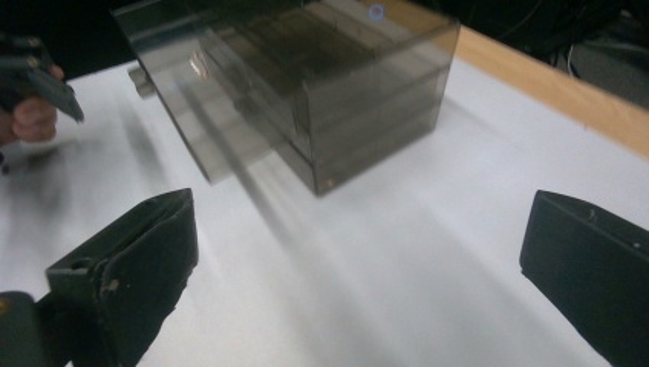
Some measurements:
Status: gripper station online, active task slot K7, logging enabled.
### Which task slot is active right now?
The active task slot is K7.

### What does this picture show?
A slightly blurry view between two dark gripper jaws shows a translucent smoky box with its drawer pulled open on a white table, with a hand at the left edge.

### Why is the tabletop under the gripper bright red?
It's actually white.

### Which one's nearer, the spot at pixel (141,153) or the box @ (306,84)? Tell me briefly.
Should be the box @ (306,84).

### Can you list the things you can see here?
I can see a see-through smoky box with an open drawer, a white tabletop with a wooden edge, dark gripper jaws, and part of a hand by a dark device.

